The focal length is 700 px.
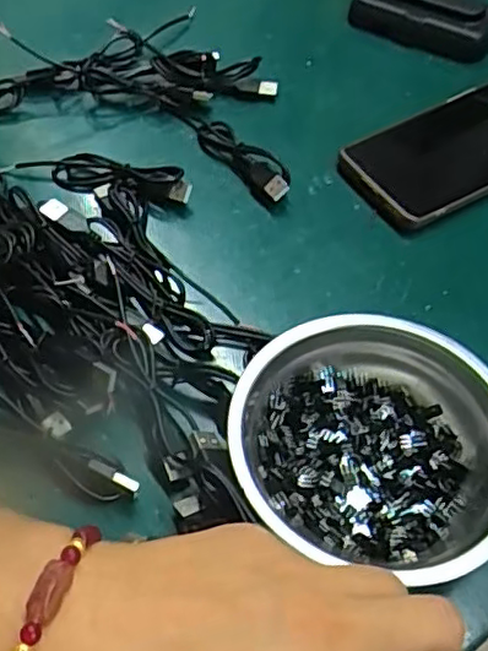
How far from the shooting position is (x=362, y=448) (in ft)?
1.125

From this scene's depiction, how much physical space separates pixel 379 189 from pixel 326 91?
102 millimetres

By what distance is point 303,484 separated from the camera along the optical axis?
325 mm

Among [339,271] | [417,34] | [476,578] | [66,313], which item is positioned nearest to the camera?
[476,578]

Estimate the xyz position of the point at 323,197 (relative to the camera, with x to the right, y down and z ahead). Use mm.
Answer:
(49, -79, 447)

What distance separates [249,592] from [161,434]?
0.443 feet

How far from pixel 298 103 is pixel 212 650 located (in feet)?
1.278

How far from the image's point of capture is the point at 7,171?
0.447 meters

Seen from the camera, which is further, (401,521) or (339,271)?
(339,271)

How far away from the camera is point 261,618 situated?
202 mm

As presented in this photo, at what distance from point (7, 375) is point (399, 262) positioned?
22.9 centimetres

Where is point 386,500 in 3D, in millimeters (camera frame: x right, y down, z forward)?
(67, 82, 331)

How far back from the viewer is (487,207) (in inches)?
17.41

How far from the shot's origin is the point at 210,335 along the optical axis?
0.382 m

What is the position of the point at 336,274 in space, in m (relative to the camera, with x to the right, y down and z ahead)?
(0.053, -0.029, 0.411)

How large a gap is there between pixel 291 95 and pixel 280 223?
11.7 centimetres

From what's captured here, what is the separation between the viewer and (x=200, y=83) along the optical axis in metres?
0.488

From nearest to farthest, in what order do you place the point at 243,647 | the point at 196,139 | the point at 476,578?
the point at 243,647, the point at 476,578, the point at 196,139

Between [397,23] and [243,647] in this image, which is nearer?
[243,647]

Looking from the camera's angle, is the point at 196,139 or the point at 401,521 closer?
the point at 401,521

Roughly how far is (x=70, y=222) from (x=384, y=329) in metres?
0.185

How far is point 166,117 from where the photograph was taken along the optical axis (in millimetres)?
491

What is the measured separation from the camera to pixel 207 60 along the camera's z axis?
50.0 cm
